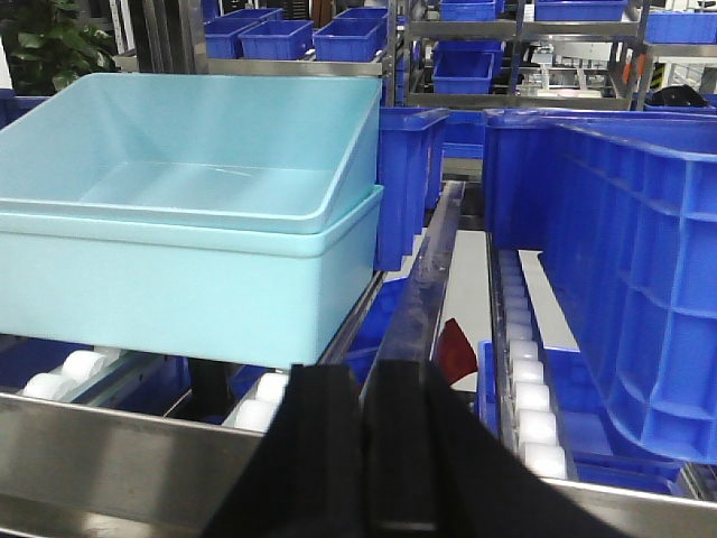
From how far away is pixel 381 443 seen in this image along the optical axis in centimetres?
8.9

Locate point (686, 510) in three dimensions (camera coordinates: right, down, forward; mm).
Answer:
(147, 116, 248)

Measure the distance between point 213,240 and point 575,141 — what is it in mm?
367

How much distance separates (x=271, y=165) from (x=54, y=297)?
25.1cm

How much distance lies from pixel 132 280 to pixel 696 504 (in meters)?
0.351

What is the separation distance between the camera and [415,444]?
0.089 m

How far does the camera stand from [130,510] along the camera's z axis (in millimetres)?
332

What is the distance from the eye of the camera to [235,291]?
37.6cm

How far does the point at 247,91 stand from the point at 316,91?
73 millimetres

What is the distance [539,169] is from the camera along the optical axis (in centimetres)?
70.3

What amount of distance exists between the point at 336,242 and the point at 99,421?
0.186 metres

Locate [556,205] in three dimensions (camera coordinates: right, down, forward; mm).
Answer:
(228, -52, 635)

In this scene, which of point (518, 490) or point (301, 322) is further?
point (301, 322)

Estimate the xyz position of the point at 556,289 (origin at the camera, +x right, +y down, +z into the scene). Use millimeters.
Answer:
(211, 41, 588)

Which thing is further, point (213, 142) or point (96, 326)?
point (213, 142)

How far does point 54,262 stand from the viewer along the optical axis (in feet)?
1.297

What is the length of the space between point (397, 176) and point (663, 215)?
12.52 inches

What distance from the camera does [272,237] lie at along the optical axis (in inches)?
13.99

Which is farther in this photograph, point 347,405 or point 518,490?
point 347,405

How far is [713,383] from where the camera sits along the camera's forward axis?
28.9 centimetres

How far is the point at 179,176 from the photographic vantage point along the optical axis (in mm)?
584

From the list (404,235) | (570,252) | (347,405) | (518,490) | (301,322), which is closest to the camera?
(518,490)

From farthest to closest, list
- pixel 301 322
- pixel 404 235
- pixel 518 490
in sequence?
pixel 404 235 > pixel 301 322 > pixel 518 490
